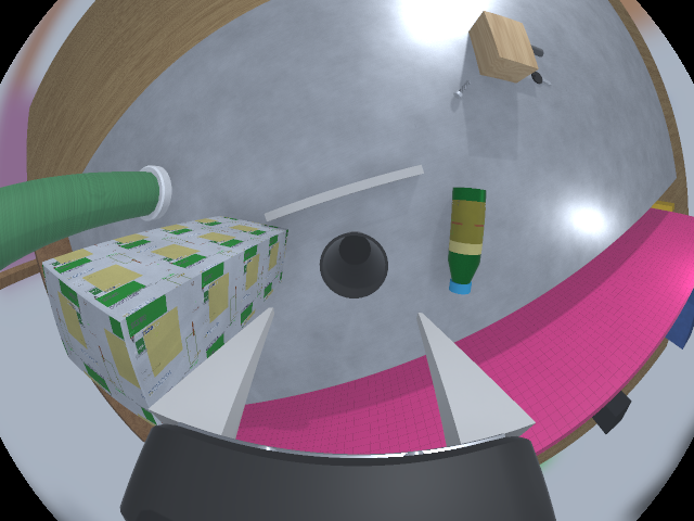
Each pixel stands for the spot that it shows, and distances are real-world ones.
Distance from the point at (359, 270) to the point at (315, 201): 0.098 metres
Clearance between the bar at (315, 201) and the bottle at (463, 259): 0.041 metres
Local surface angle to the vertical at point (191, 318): 0°
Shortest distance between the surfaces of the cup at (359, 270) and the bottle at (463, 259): 0.092 metres
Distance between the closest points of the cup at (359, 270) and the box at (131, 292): 0.056 metres
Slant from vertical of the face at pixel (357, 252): 90°
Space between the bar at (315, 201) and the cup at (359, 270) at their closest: 0.042 metres
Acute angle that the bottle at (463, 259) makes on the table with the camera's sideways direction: 90°
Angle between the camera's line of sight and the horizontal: 75°
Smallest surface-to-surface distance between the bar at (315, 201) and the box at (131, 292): 0.007 metres
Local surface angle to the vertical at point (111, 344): 90°
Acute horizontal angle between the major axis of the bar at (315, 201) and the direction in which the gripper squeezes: 19°
